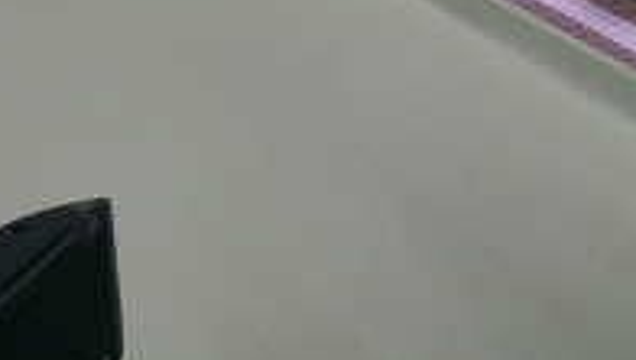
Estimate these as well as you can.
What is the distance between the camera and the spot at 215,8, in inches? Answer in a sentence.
The spot at 215,8 sits 10.1 inches from the camera.
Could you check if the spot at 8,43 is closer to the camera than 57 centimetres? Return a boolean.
true
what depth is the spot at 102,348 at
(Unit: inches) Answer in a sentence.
From the viewpoint of this photo, the spot at 102,348 is 3.3 inches away.
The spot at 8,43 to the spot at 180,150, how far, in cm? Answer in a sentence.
The 3D distance between the spot at 8,43 and the spot at 180,150 comes to 9.1 centimetres.
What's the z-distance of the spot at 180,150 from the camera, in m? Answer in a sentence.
In camera coordinates, the spot at 180,150 has a depth of 0.214 metres.
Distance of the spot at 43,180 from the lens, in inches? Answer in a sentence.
From the lens, the spot at 43,180 is about 8.5 inches away.
